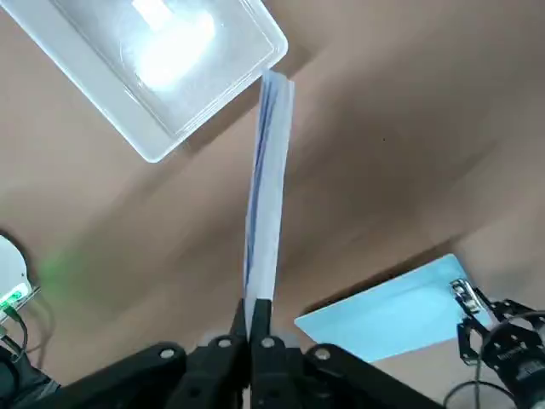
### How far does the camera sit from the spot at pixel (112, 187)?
~22.6 inches

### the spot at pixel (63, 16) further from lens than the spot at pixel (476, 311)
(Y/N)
N

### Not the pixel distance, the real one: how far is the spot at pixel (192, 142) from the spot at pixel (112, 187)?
~6.6 inches

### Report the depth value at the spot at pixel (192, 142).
~21.3 inches

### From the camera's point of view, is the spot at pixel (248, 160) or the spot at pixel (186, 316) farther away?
The spot at pixel (186, 316)

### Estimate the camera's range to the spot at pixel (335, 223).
~23.4 inches

